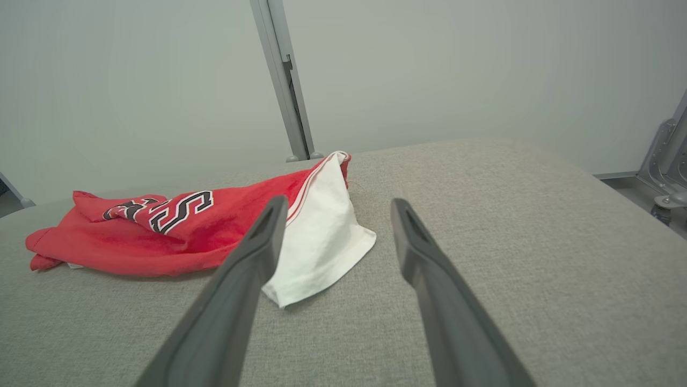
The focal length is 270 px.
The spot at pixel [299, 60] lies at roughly 24.4 in from the camera.
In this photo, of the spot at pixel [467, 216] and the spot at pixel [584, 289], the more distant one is the spot at pixel [467, 216].
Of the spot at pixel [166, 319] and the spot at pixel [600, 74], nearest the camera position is the spot at pixel [166, 319].
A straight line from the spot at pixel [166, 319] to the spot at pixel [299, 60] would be 22.9 in long.
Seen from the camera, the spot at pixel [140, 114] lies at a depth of 27.3 in.
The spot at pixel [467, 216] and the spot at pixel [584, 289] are 4.3 in apart.
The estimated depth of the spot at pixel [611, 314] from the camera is 6.9 in.
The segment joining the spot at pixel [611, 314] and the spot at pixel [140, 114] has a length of 37.2 in.
